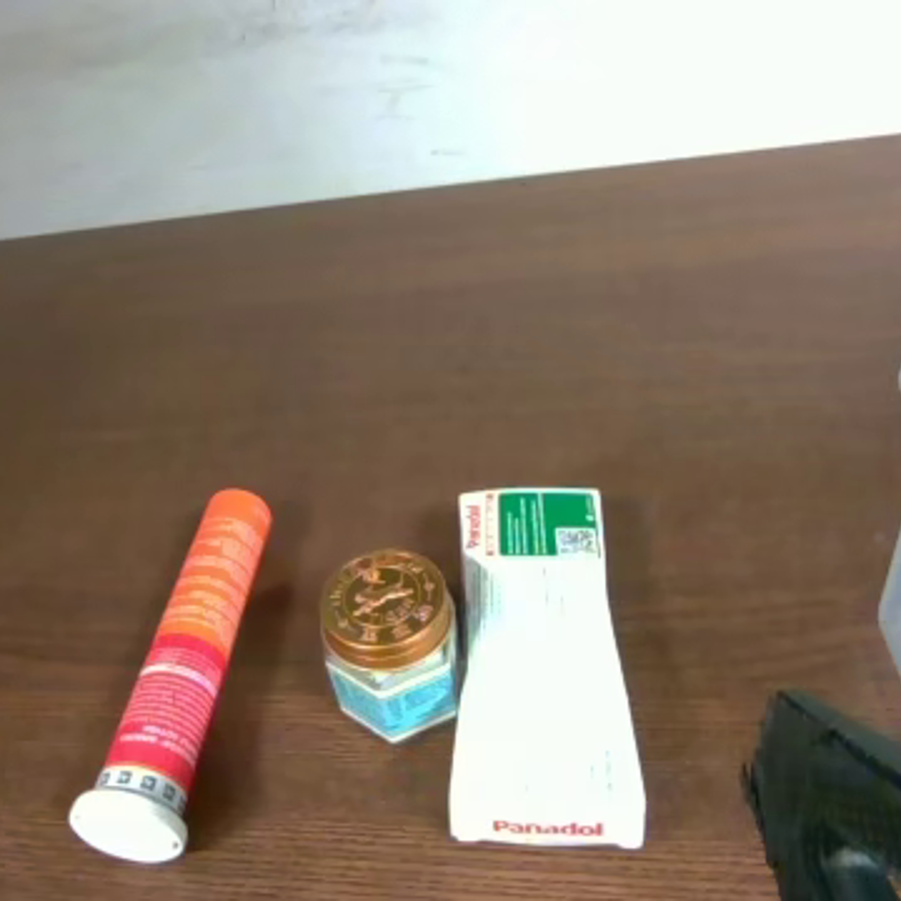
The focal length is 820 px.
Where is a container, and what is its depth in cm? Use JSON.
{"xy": [391, 629], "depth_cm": 23.7}
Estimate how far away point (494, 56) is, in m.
0.54
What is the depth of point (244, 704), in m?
0.28
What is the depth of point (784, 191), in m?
0.50
